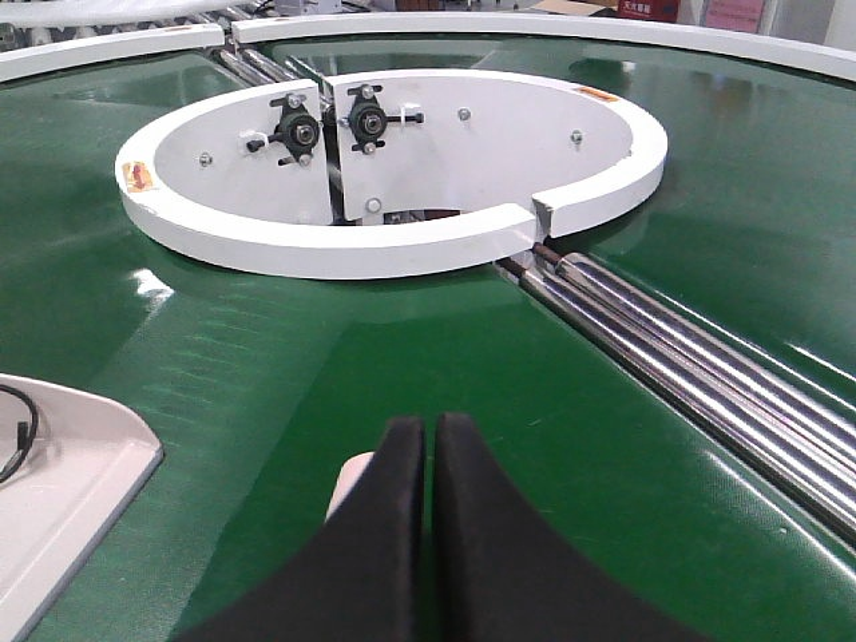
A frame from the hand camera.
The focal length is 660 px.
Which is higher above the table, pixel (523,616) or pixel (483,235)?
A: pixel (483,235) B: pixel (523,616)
B
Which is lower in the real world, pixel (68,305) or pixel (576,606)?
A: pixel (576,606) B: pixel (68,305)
B
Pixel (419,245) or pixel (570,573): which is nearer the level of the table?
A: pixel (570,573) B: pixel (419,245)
B
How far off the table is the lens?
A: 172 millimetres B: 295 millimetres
B
